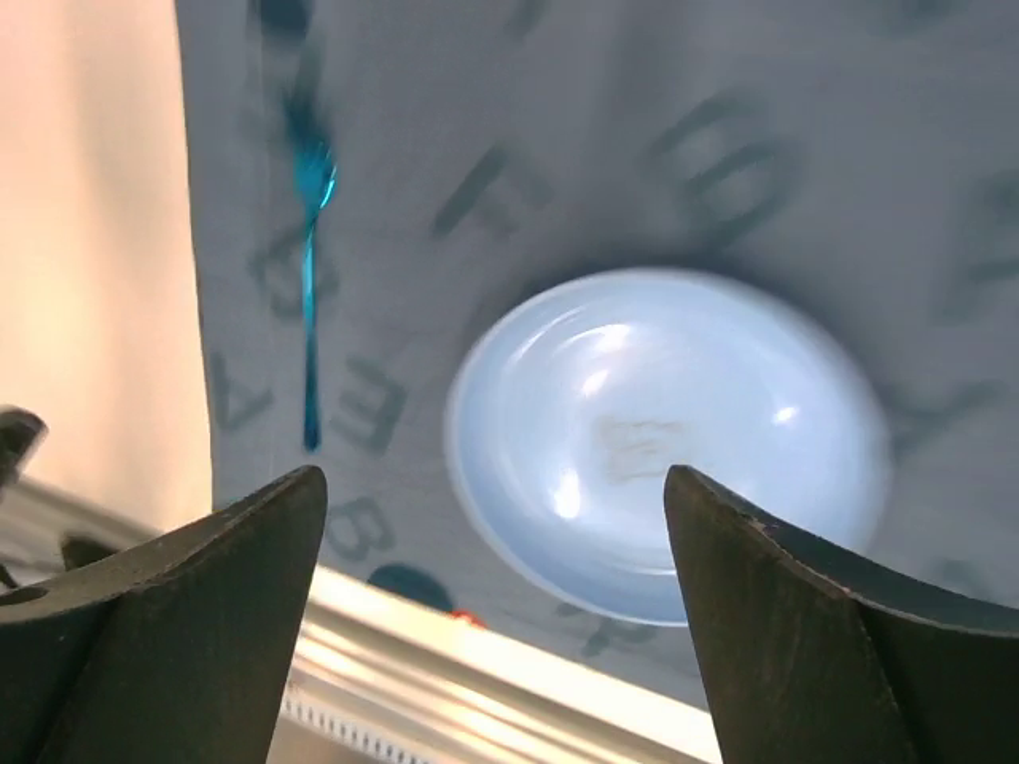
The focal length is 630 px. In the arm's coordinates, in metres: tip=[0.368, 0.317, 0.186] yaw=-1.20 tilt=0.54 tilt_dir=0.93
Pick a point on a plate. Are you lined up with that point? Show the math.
Plate: pixel (669, 438)
Where the gripper would land: (600, 298)
Error right in the picture ~ 0.038 m
Error up in the picture ~ -0.070 m
Picture right, in the arm's axes = (cos(yaw), sin(yaw)) = (cos(-1.20), sin(-1.20)) = (0.362, -0.932)
Picture up, in the arm's axes = (-sin(yaw), cos(yaw)) = (0.932, 0.362)
Move = error right * picture right + error up * picture up = 0.038 * (0.362, -0.932) + (-0.070) * (0.932, 0.362) = (-0.051, -0.061) m
Goal = tip + move = (0.368, 0.317) + (-0.051, -0.061) = (0.317, 0.256) m
Length of the move = sqrt((-0.051)**2 + (-0.061)**2) = 0.080 m
Lined up (within 0.02 m)? 0.080 >= 0.02, so no
